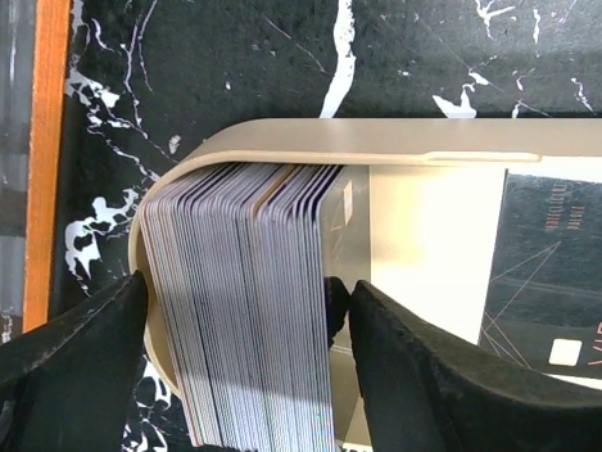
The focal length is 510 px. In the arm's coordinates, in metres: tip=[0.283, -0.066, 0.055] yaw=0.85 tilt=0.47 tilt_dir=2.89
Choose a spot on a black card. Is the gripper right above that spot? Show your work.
Black card: at (578, 297)
Where the gripper would land: (245, 288)
Error right in the image: about 0.102 m
Error up in the image: about -0.010 m
Image right, in the arm's axes = (cos(yaw), sin(yaw)) = (cos(0.85), sin(0.85)) = (0.660, 0.751)
Image up, in the arm's axes = (-sin(yaw), cos(yaw)) = (-0.751, 0.660)
Move = error right * image right + error up * image up = 0.102 * (0.660, 0.751) + (-0.010) * (-0.751, 0.660) = (0.075, 0.070) m
Goal = tip + move = (0.283, -0.066) + (0.075, 0.070) = (0.358, 0.004) m
Distance to move = sqrt(0.075^2 + 0.070^2) = 0.103 m
Lined up (within 0.02 m)? 0.103 >= 0.02, so no
